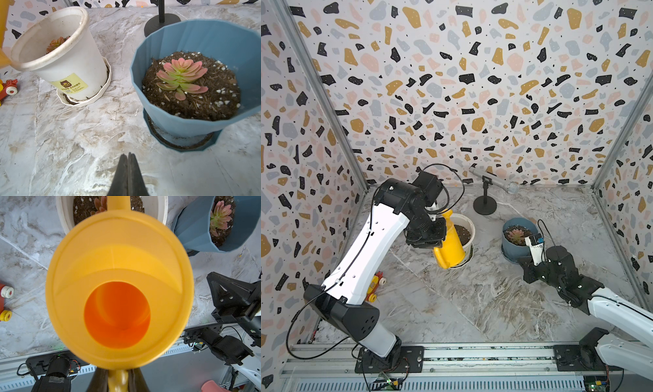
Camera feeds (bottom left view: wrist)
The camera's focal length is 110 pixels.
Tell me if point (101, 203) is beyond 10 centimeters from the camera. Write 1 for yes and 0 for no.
1

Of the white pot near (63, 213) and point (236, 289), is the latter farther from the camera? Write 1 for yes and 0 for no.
1

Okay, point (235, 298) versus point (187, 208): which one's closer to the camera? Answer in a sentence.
Of the two, point (235, 298) and point (187, 208), the one nearest the camera is point (235, 298).

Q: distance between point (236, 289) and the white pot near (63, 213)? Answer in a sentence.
The Euclidean distance from point (236, 289) to the white pot near (63, 213) measures 35 centimeters.

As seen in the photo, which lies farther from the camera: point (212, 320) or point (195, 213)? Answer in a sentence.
Checking point (212, 320) against point (195, 213), the farther from the camera turns out to be point (212, 320).

